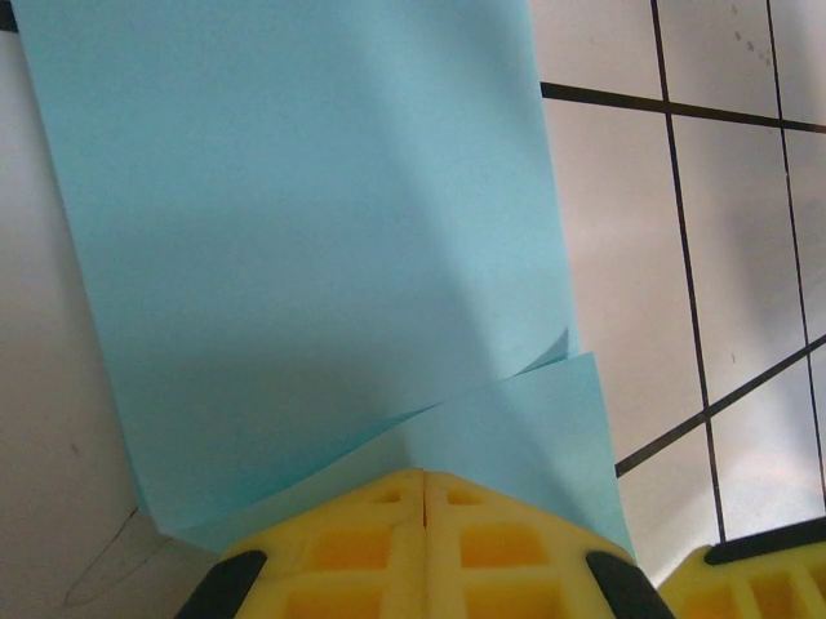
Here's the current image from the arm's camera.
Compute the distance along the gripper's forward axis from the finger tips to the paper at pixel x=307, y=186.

Around 1.8 centimetres to go.

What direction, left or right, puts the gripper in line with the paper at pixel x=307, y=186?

Pretty sure it's left.

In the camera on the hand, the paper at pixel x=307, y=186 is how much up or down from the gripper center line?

Nudge it 5.3 centimetres up.

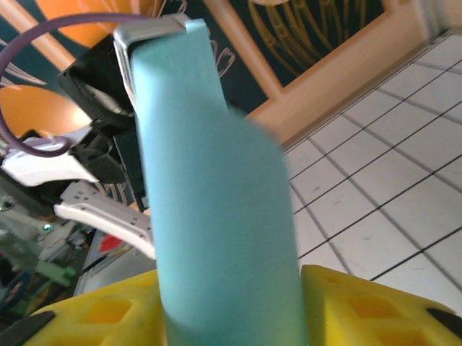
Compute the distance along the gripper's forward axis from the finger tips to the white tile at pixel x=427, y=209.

Around 29.1 centimetres to go.

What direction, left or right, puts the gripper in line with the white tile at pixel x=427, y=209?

Pretty sure it's right.

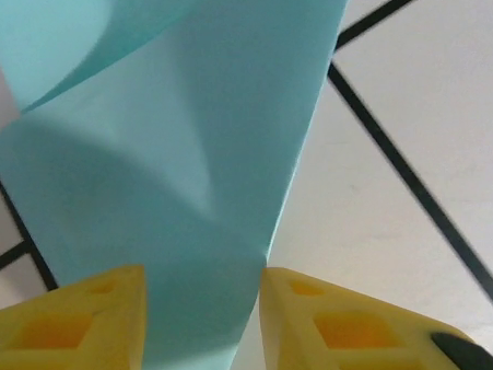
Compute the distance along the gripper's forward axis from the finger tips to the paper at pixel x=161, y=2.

Around 6.6 centimetres to go.

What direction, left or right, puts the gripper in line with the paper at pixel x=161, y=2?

Pretty sure it's left.

